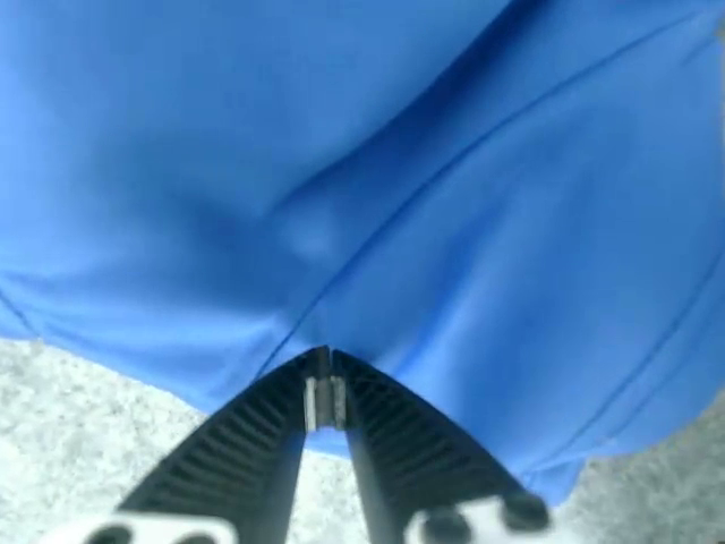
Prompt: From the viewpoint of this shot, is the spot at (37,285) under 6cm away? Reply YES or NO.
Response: NO

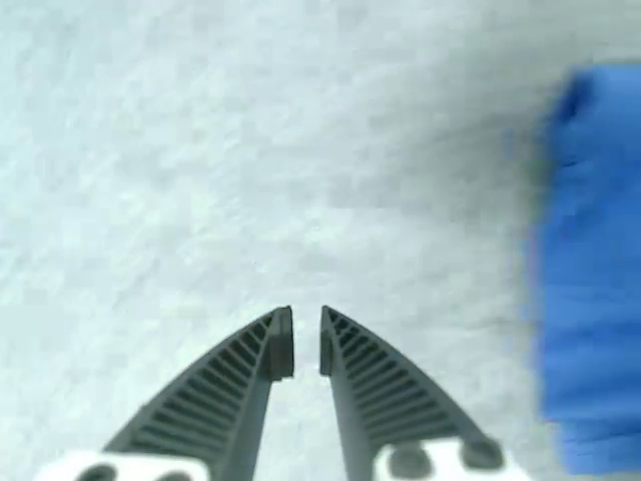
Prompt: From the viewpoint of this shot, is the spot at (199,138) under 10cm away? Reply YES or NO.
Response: NO

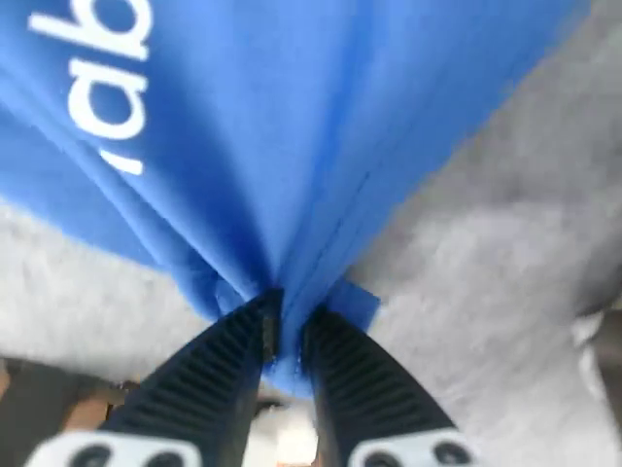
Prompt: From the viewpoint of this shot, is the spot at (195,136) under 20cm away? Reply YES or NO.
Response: YES

